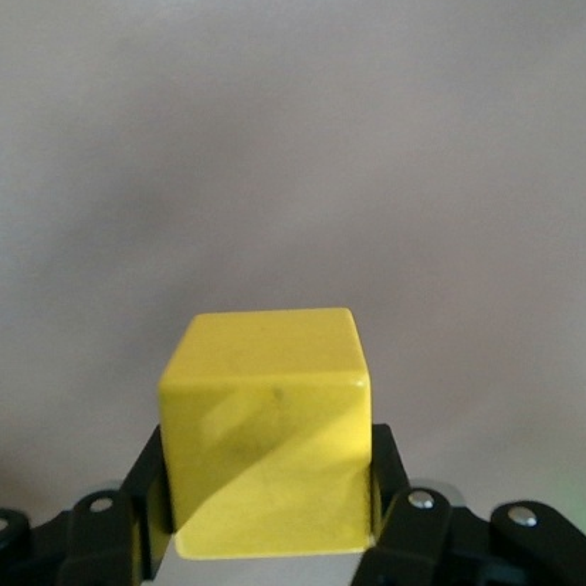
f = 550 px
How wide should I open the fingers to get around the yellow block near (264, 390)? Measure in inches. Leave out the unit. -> 1.9
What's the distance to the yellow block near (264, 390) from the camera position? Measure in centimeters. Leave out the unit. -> 12.2
